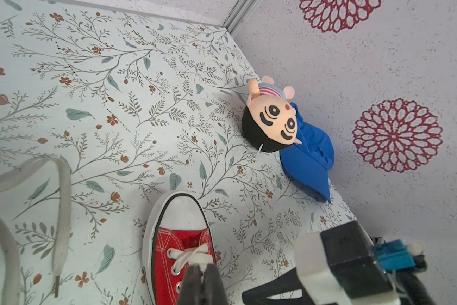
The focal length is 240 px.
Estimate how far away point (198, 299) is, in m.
0.07
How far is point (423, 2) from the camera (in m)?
0.50
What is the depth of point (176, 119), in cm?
41.2
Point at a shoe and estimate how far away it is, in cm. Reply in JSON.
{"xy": [178, 239], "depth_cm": 28.3}
